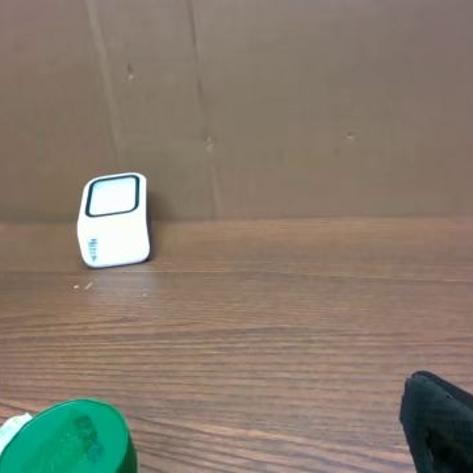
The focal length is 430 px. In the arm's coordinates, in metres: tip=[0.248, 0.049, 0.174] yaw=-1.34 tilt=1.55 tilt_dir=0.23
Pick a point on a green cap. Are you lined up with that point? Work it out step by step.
Green cap: at (74, 440)
Where the gripper would land if it went straight down: below the picture
Gap right in the picture ≈ -0.078 m
Gap up in the picture ≈ 0.077 m
Picture right, in the arm's axes = (cos(yaw), sin(yaw)) = (cos(-1.34), sin(-1.34)) = (0.229, -0.973)
Picture up, in the arm's axes = (-sin(yaw), cos(yaw)) = (0.973, 0.229)
Move = gap right * picture right + gap up * picture up = -0.078 * (0.229, -0.973) + 0.077 * (0.973, 0.229) = (0.057, 0.094) m
Target = tip + move = (0.248, 0.049) + (0.057, 0.094) = (0.305, 0.143) m
Distance to move = sqrt(0.057^2 + 0.094^2) = 0.110 m
Lined up (within 0.02 m)? 0.110 >= 0.02, so no
